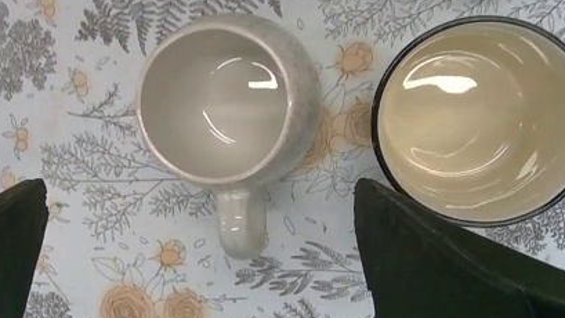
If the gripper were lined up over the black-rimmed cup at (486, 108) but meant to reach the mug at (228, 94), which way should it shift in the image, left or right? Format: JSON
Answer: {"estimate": "left"}
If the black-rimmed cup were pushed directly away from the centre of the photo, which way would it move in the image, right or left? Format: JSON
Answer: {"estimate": "right"}
